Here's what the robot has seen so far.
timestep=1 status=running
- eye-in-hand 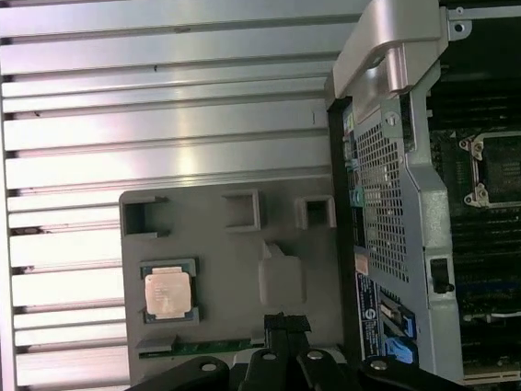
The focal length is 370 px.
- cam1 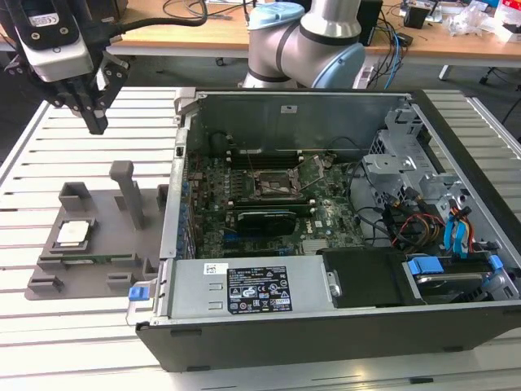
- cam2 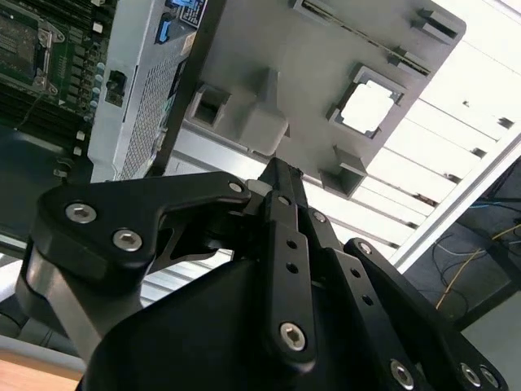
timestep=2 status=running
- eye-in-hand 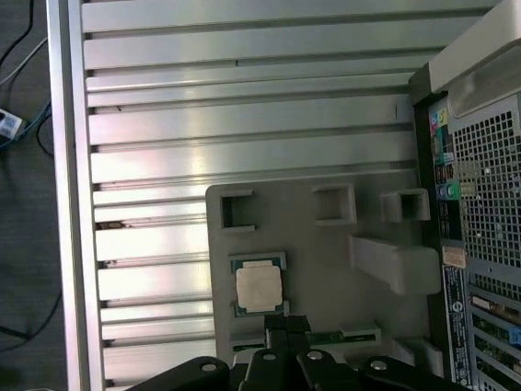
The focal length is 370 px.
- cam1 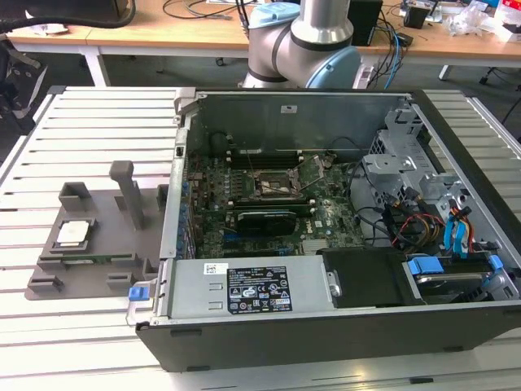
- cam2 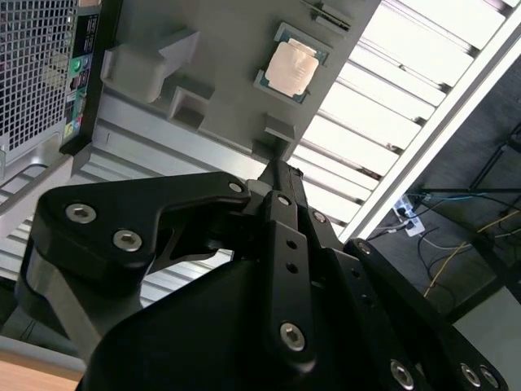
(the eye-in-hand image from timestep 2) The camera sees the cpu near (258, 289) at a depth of 35.0 cm.
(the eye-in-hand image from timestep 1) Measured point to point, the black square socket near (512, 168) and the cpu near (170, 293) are 36.0 cm apart.
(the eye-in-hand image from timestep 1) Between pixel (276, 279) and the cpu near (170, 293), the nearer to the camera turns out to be pixel (276, 279).
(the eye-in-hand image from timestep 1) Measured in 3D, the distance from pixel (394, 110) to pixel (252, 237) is 19.4 cm.
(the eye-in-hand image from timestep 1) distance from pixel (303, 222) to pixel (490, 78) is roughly 24.1 cm
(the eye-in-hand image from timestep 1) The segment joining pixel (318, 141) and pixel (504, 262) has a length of 22.2 cm.
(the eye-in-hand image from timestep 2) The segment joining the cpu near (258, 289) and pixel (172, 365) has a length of 11.8 cm.
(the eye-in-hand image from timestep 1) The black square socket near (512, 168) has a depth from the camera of 35.9 cm.
